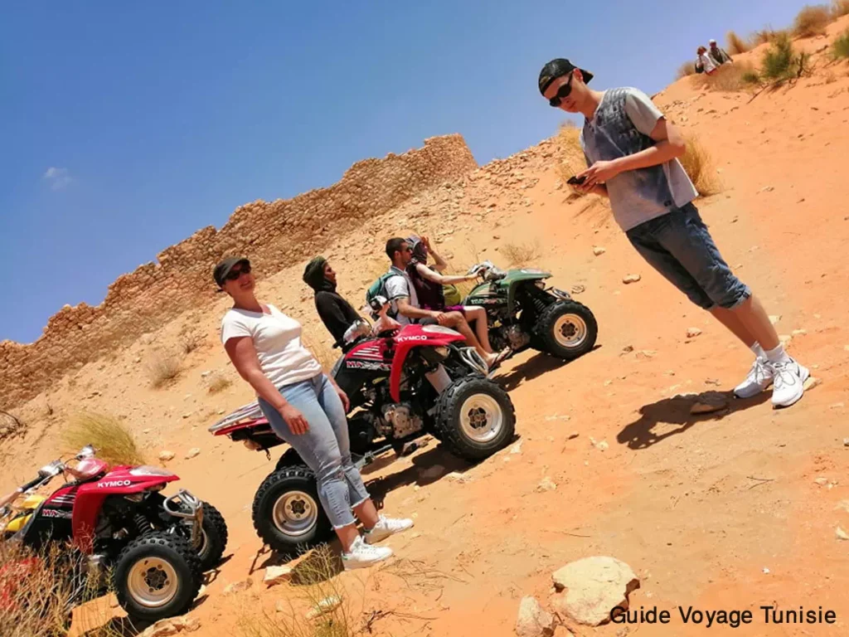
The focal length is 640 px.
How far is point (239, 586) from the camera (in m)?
3.98
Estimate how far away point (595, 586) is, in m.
2.36
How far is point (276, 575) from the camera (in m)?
3.70
